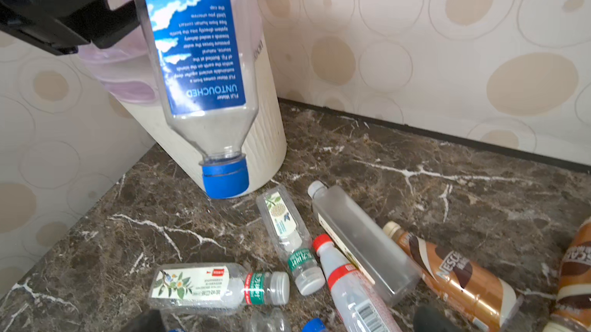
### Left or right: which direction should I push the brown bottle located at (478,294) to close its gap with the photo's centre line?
Left.

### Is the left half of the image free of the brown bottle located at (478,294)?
Yes.

